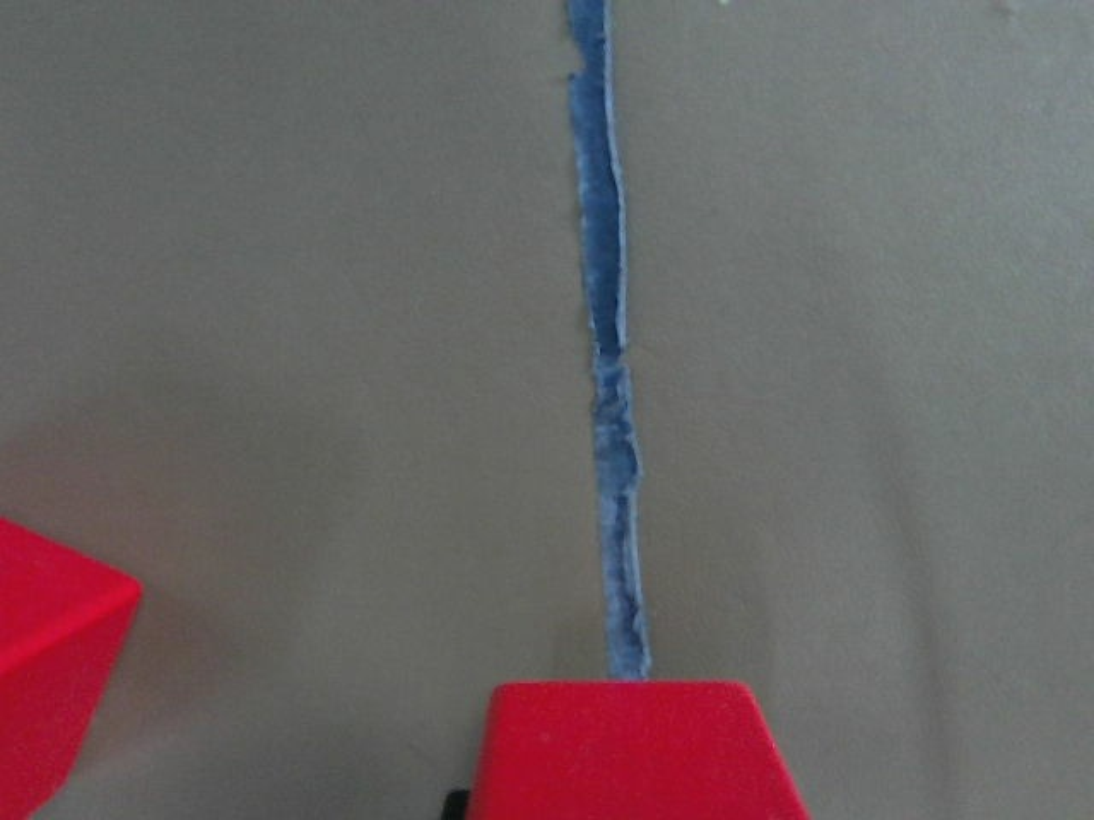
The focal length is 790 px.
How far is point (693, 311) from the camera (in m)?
0.158
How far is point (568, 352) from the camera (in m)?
0.159
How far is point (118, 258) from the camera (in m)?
0.159
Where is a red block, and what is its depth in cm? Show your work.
Location: (571, 750)
Edge pixels: (482, 750), (776, 750)
Span in the image = 776 - 482 = 294 px
True span: about 4.2 cm
Distance from the camera = focal length * true span / span in the image = 790 * 4.2 / 294 = 11.3 cm
